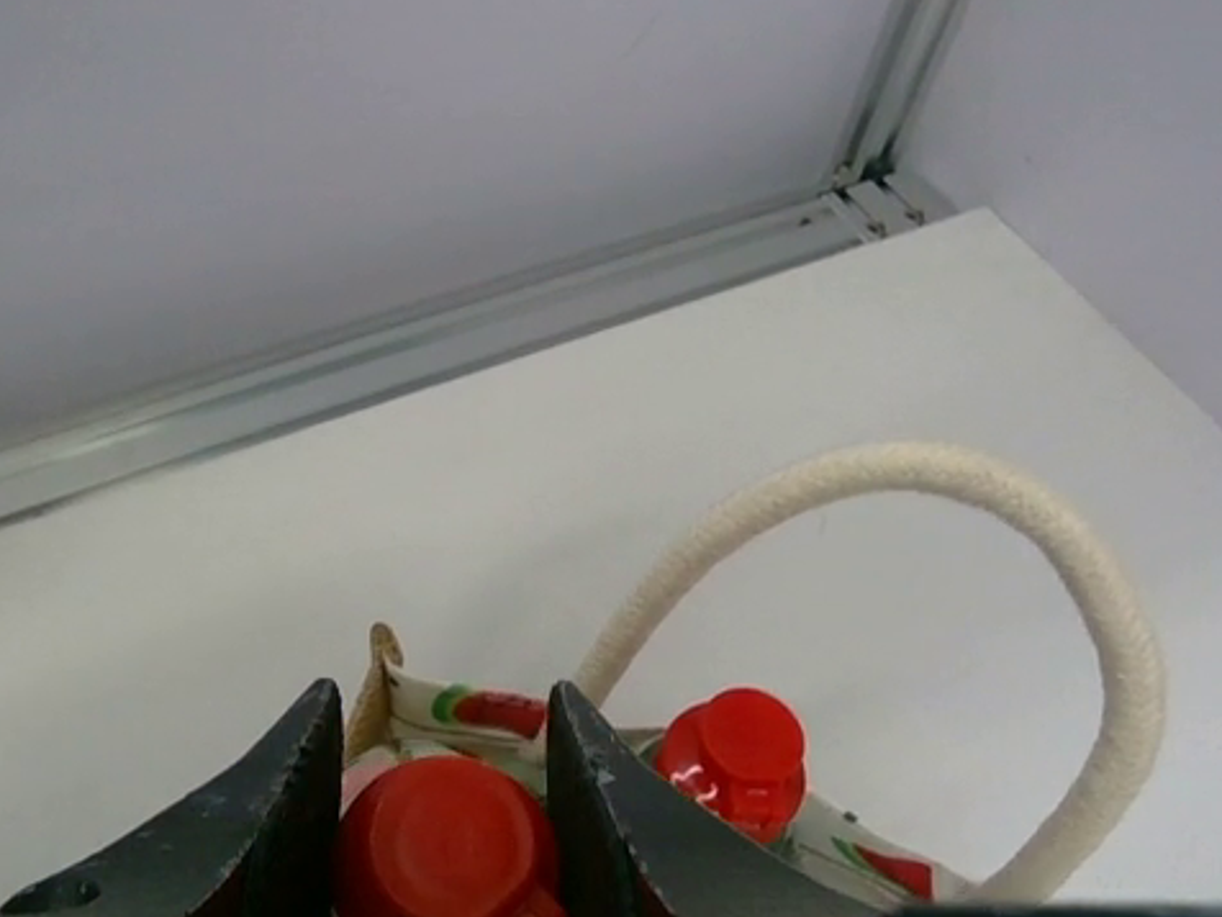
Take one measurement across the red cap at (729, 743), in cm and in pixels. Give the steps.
Actual span ≈ 2.7 cm
Endpoints: (684, 714), (802, 792)
Apparent span = √((802 - 684)² + (792 - 714)²) = 141 px
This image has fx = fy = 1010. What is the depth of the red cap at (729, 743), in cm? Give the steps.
Distance = focal length × actual span / apparent span = 1010 × 2.7 / 141 = 19.3 cm
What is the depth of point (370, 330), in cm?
55.1
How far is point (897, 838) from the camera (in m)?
0.392
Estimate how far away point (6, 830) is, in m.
0.383
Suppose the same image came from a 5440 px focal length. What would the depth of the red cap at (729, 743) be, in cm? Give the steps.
Distance = focal length × actual span / apparent span = 5440 × 2.7 / 141 = 104.2 cm
